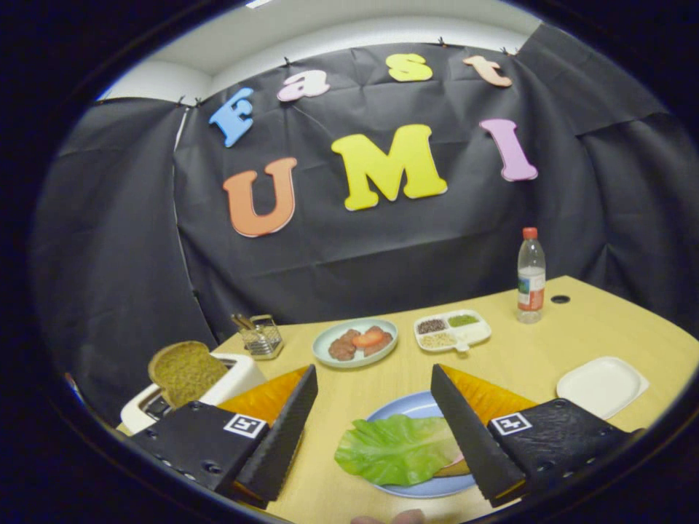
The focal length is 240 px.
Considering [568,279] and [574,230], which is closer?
[568,279]

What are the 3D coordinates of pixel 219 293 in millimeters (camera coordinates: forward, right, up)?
(871, -554, -146)

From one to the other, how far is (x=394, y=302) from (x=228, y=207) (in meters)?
0.770

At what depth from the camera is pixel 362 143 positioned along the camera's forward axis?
730 millimetres

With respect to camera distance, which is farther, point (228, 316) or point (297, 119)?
point (228, 316)

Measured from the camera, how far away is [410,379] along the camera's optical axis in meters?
0.341

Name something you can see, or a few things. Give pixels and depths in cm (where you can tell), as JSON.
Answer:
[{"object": "green lettuce leaf", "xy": [397, 447]}, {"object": "small wire holder", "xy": [260, 336]}, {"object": "white toaster", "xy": [239, 375], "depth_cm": 18.8}, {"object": "wooden table", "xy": [534, 356], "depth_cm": 27.6}, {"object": "blue plate", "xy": [411, 407], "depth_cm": 25.4}, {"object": "white square tray", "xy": [600, 385]}]

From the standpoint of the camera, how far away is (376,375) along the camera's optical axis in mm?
375

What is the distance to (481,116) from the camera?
599 millimetres

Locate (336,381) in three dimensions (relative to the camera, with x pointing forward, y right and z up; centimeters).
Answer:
(38.0, -3.1, -25.2)

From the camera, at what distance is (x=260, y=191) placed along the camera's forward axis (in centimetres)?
81.7

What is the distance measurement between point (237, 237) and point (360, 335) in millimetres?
628

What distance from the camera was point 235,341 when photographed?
658 millimetres

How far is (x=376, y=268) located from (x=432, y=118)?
2.193 feet

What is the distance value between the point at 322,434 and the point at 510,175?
0.953 meters

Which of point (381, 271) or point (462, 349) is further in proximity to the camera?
point (381, 271)

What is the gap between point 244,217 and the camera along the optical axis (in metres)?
0.829

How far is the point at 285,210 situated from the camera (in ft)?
2.671
